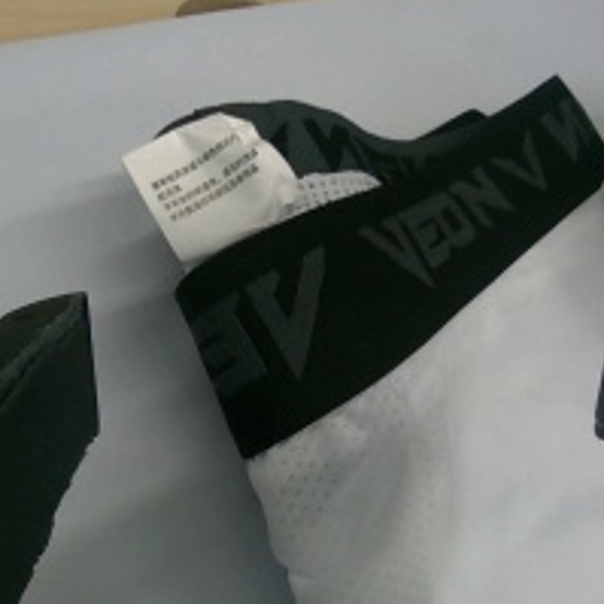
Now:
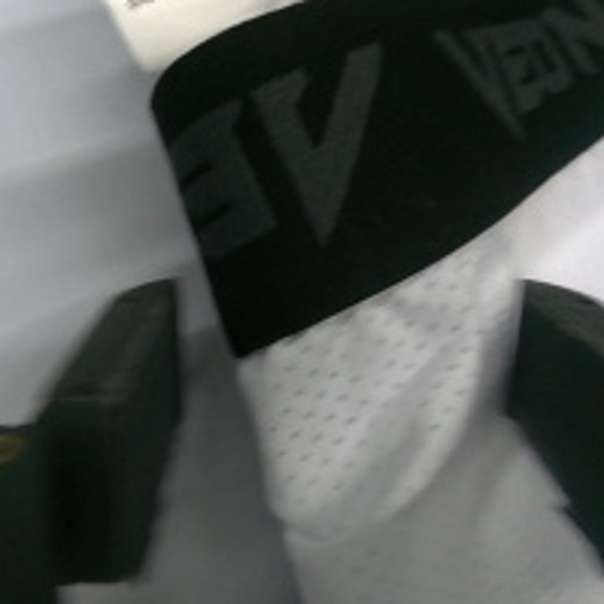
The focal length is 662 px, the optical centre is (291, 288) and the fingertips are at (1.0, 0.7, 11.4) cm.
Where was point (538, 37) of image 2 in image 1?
[447, 205]
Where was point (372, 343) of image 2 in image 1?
[336, 441]
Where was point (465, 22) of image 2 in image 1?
[383, 215]
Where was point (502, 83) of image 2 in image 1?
[415, 250]
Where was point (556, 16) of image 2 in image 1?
[461, 187]
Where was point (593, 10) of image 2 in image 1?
[485, 181]
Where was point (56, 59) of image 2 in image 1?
[89, 230]
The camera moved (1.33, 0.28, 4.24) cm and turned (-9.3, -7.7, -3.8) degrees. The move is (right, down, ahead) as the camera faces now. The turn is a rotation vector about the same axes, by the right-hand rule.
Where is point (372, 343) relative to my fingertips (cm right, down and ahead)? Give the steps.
Match in image 1: (336, 441)
Lens distortion: small
Without the rotation = (336, 441) rotated by (9.3, 7.7, 3.8) degrees = (418, 338)
Parallax in x = 418 − 372 = 46 px
Pixels from centre = 418 − 291 = 127 px
Depth = (focal length × move right − pixels from centre × move ahead) ÷ parallax = (662 × 1.33 − 127 × 4.24) ÷ 46 = (880.46 − 538.48) ÷ 46 = 341.98 ÷ 46 = 7.4 cm
Right of the camera = (x − centre x) × depth ÷ focal length = (372 − 291) × 7.4 ÷ 662 = 0.9 cm
Down from the camera = (y − centre y) × depth ÷ focal length = (343 − 288) × 7.4 ÷ 662 = 0.6 cm
From the fingertips = (right, down, depth) − fingertips = (0.9, 0.6, 7.4) − (1.0, 0.7, 11.4) = (-0.1, -0.1, -4.0) cm
Is that point where the fingertips would close? maybe
